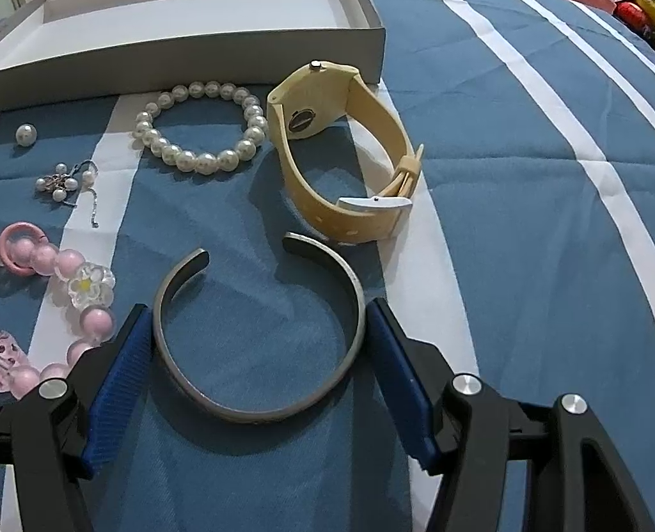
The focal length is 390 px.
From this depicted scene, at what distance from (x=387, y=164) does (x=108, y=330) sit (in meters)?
0.133

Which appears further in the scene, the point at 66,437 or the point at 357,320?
the point at 357,320

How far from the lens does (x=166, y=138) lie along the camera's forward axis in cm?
16.7

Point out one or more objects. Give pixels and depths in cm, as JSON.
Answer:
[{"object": "striped blue cloth", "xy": [517, 178], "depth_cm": 17.3}, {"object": "grey tray", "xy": [158, 62], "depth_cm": 17.8}, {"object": "grey open cuff", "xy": [261, 337], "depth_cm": 12.6}]

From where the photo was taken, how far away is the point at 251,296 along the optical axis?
134mm

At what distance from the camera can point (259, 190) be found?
16.0 centimetres

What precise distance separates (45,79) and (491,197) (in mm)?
255

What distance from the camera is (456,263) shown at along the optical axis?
0.145m

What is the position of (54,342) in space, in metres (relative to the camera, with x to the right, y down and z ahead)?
(-0.096, 0.031, 0.116)

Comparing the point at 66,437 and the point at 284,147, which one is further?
the point at 284,147

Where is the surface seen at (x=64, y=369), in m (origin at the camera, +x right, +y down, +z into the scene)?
(-0.083, 0.037, 0.105)

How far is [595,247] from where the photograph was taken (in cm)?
15.2

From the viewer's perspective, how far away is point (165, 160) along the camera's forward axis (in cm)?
16.2

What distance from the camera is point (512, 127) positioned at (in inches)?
7.67

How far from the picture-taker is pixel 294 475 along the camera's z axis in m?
0.104

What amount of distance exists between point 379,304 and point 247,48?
0.487 feet

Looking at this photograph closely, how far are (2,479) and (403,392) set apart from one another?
13.1 centimetres

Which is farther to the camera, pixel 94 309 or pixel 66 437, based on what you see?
pixel 94 309
